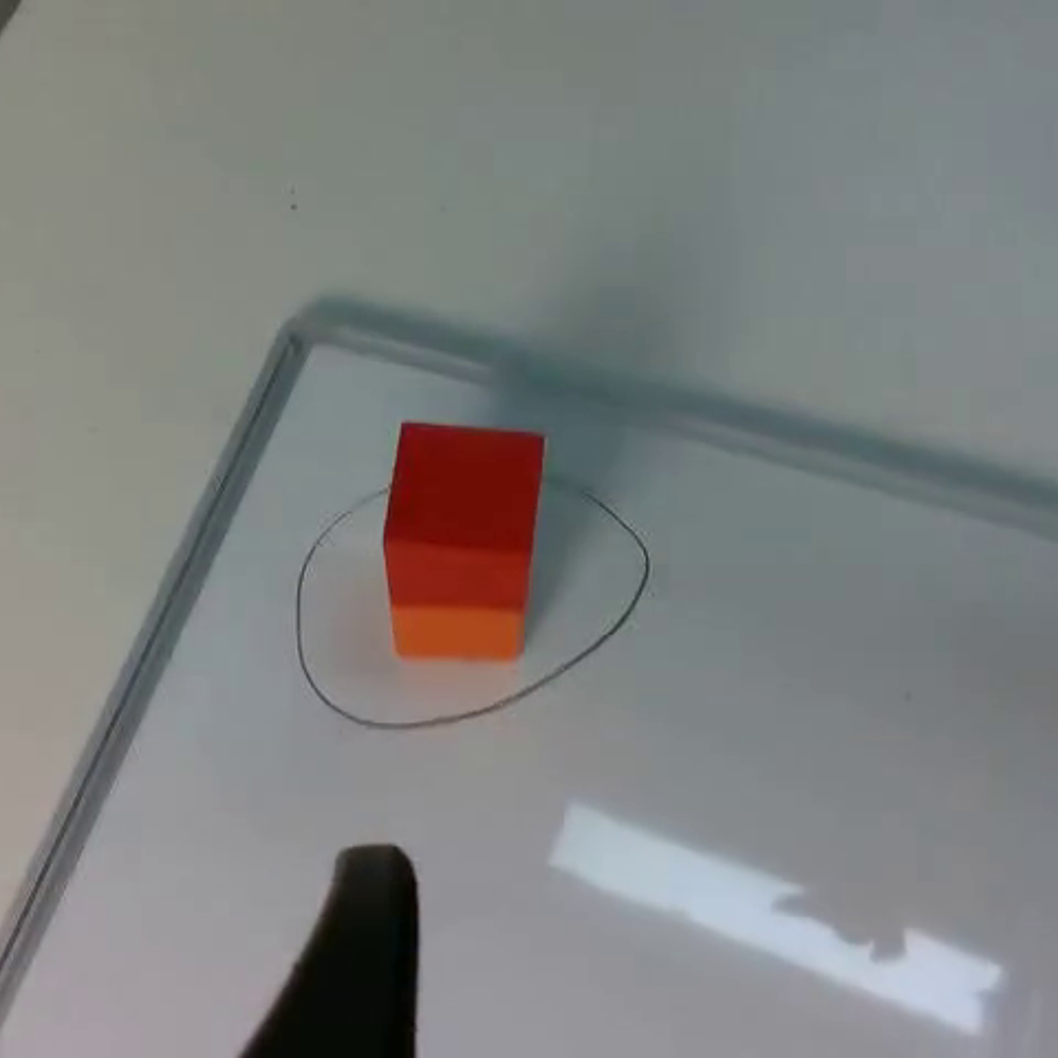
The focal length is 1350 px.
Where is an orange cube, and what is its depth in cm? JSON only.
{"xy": [463, 505], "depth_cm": 45.5}
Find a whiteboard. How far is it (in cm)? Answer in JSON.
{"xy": [761, 832], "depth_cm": 50.3}
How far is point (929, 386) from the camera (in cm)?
58.3
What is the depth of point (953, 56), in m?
0.660
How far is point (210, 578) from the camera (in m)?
0.565
